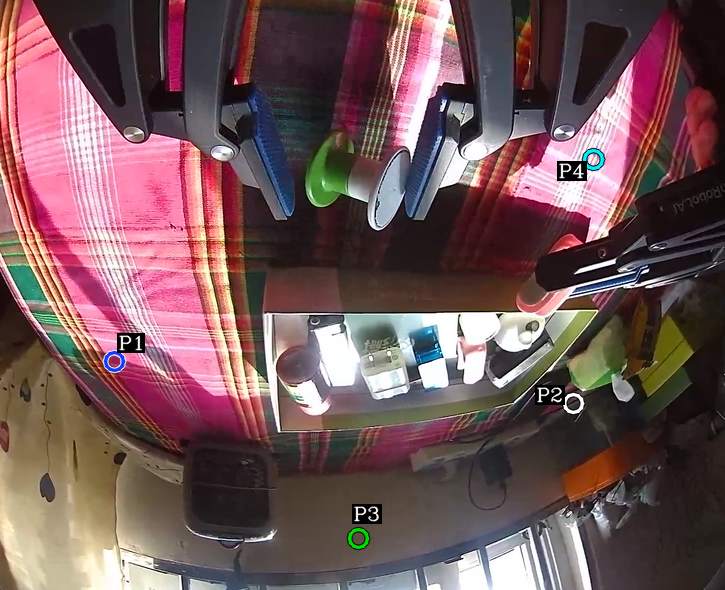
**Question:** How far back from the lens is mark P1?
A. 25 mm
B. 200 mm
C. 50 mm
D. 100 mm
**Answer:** B

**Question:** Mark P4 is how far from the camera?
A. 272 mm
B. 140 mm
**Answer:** B

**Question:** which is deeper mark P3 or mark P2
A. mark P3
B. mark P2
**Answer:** B

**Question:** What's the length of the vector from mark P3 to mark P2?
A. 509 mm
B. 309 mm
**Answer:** A

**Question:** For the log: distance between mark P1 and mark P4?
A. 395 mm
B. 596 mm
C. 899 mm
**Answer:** A

